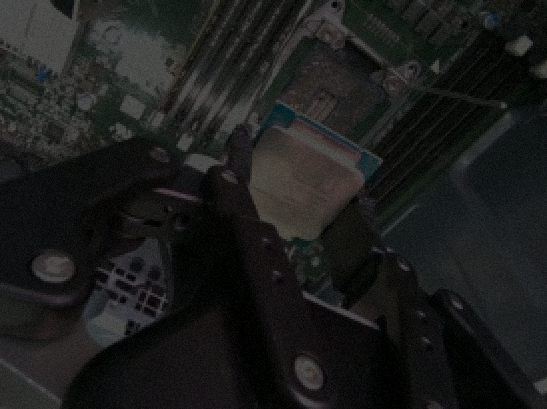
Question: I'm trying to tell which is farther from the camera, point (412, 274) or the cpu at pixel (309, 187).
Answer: the cpu at pixel (309, 187)

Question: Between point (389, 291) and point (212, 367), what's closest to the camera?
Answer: point (212, 367)

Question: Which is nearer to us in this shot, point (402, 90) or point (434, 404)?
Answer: point (434, 404)

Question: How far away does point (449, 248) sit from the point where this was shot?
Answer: 219 millimetres

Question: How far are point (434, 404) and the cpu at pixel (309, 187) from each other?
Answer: 90 millimetres

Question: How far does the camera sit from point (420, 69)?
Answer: 221 millimetres

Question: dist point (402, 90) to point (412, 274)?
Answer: 142 millimetres

